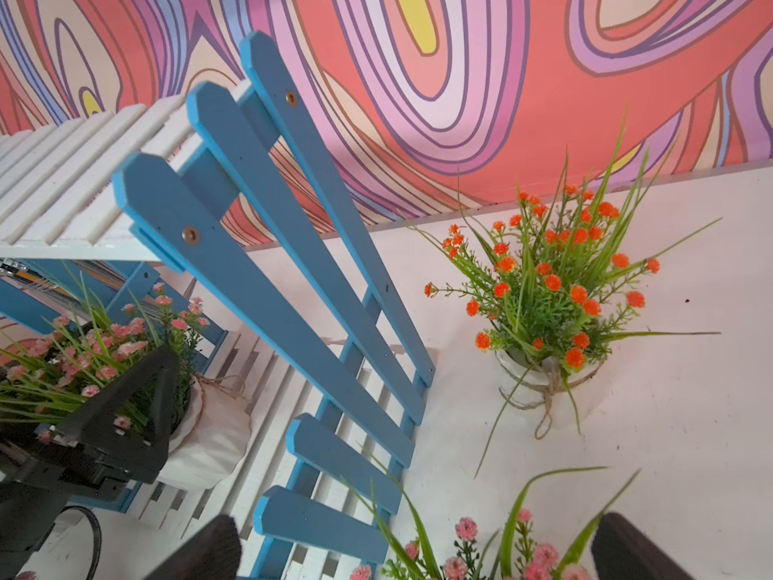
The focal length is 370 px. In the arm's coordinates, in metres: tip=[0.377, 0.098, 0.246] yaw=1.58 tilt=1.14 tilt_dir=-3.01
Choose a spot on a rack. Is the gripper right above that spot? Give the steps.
Rack: pixel (285, 224)
Spot straight below the gripper: (477, 576)
Error right in the image ~ -0.067 m
Error up in the image ~ 0.128 m
Image right, in the arm's axes = (cos(yaw), sin(yaw)) = (cos(1.58), sin(1.58)) = (-0.009, 1.000)
Image up, in the arm's axes = (-sin(yaw), cos(yaw)) = (-1.000, -0.009)
Move = error right * image right + error up * image up = -0.067 * (-0.009, 1.000) + 0.128 * (-1.000, -0.009) = (-0.127, -0.068) m
New position = tip + move = (0.377, 0.098) + (-0.127, -0.068) = (0.250, 0.030) m
Length of the move = sqrt((-0.127)**2 + (-0.068)**2) = 0.144 m
Lined up (within 0.02 m)? 0.144 >= 0.02, so no
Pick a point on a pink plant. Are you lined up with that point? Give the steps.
Pink plant: pixel (94, 352)
Spot straight below the gripper: (477, 576)
Error right in the image ~ -0.256 m
Error up in the image ~ 0.126 m
Image right, in the arm's axes = (cos(yaw), sin(yaw)) = (cos(1.58), sin(1.58)) = (-0.009, 1.000)
Image up, in the arm's axes = (-sin(yaw), cos(yaw)) = (-1.000, -0.009)
Move = error right * image right + error up * image up = -0.256 * (-0.009, 1.000) + 0.126 * (-1.000, -0.009) = (-0.124, -0.257) m
New position = tip + move = (0.377, 0.098) + (-0.124, -0.257) = (0.253, -0.159) m
Length of the move = sqrt((-0.124)**2 + (-0.257)**2) = 0.285 m
Lined up (within 0.02 m)? 0.285 >= 0.02, so no
